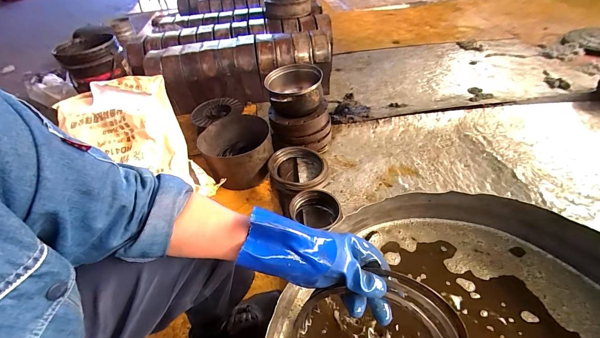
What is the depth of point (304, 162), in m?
0.948
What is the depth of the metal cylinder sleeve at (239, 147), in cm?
105.1
